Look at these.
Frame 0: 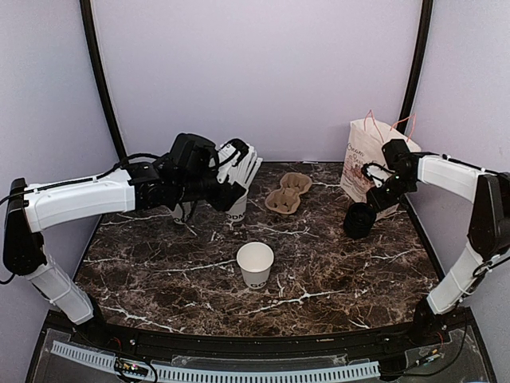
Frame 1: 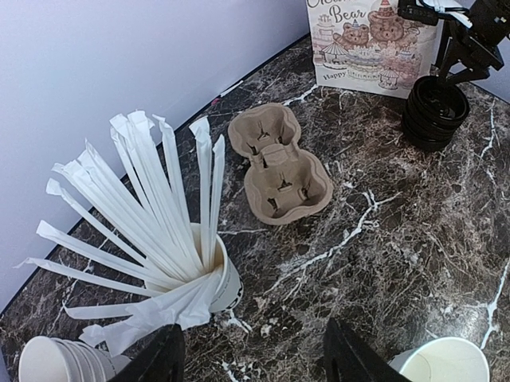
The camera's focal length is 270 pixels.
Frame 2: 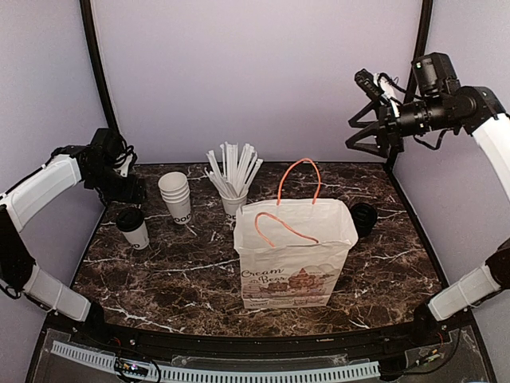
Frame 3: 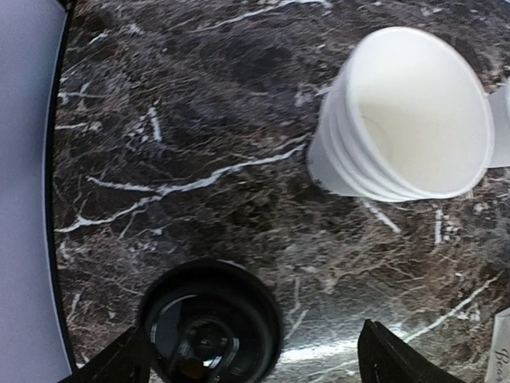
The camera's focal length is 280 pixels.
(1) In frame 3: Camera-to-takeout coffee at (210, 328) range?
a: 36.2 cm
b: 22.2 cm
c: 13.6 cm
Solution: c
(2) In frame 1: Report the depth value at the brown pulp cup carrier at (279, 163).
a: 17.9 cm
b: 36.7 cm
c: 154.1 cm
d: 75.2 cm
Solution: b
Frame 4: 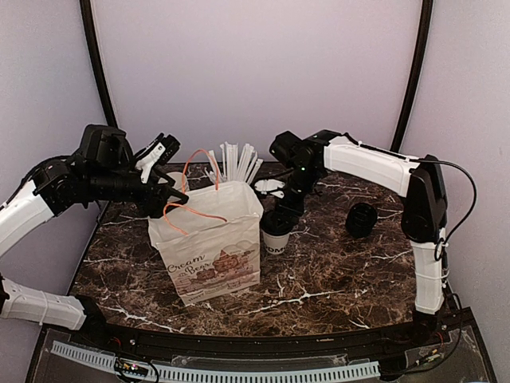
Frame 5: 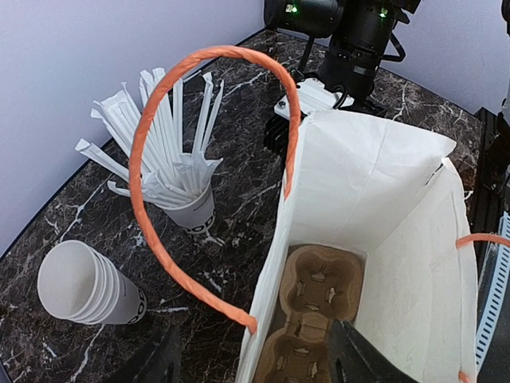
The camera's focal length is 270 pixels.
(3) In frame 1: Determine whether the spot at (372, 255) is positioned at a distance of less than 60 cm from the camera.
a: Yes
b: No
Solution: a
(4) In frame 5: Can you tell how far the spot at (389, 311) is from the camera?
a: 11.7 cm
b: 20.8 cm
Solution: b
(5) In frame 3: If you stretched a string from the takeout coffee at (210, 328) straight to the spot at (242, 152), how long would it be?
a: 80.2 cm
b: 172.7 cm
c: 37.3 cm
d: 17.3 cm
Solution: d
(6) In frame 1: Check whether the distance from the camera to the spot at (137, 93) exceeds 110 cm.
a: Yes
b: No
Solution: b
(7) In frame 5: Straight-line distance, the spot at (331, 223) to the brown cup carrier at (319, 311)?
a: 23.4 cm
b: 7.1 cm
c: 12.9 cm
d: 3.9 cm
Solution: c
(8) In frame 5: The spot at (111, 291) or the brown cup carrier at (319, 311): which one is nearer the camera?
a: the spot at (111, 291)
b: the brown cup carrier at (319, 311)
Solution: a
